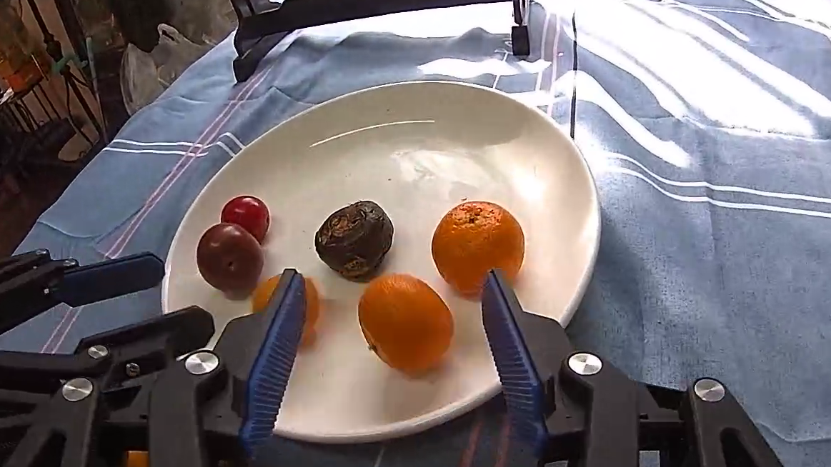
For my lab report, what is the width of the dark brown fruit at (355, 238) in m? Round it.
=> 0.04m
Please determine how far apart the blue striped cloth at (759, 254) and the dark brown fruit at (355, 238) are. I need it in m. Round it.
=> 0.23m
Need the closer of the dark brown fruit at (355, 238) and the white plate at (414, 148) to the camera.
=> the dark brown fruit
